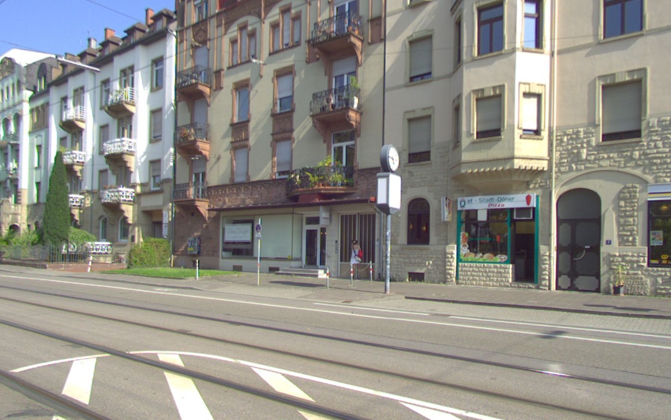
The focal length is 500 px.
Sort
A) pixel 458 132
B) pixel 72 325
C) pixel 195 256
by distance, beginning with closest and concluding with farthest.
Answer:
pixel 72 325 < pixel 458 132 < pixel 195 256

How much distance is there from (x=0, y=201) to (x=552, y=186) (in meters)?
54.7

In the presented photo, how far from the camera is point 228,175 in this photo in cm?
2949

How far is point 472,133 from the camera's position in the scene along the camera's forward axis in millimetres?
19069

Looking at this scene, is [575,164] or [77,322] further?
[575,164]

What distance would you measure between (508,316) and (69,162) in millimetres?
38150

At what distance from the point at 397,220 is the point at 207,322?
13.4m

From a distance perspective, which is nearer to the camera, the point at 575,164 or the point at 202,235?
the point at 575,164

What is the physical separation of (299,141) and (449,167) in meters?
8.63

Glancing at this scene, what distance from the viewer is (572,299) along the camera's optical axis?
15.6 meters

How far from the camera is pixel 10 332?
26.8 ft

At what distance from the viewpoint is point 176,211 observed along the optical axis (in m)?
32.6

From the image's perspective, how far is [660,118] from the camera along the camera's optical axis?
1641cm

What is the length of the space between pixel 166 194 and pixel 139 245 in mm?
4141

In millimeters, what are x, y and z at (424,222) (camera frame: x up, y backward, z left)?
(-631, -25101, -4478)

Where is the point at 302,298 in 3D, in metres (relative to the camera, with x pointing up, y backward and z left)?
(-3.00, -17.18, 1.15)

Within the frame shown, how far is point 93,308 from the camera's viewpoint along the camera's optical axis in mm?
11875

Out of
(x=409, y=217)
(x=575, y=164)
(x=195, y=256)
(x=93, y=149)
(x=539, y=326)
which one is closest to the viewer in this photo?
(x=539, y=326)

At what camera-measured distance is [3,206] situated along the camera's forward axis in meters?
46.7

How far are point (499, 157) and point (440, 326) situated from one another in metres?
9.50

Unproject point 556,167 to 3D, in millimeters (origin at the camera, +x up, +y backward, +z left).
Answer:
(1476, -18202, -8018)

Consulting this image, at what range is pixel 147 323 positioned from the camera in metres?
9.65

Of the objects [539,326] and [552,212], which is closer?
[539,326]
